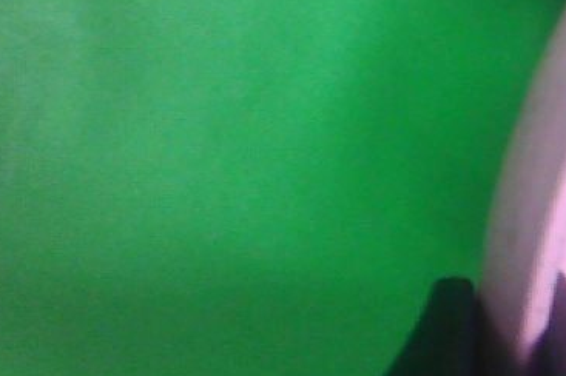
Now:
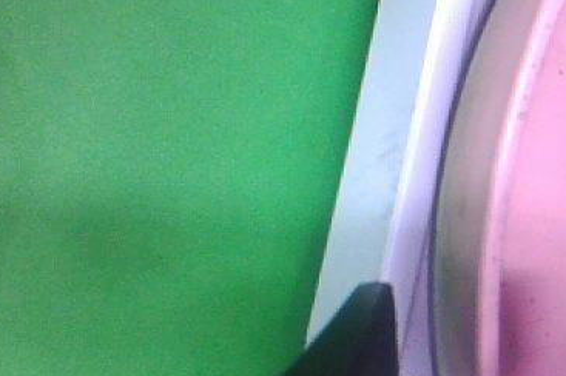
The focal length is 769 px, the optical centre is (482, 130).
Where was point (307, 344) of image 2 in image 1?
on the gripper
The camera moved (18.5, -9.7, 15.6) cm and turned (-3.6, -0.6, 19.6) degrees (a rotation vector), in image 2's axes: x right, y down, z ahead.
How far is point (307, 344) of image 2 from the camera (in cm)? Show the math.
Match in image 1: it moves with the camera, so can't triangulate
Estimated depth ≈ 9.2 cm
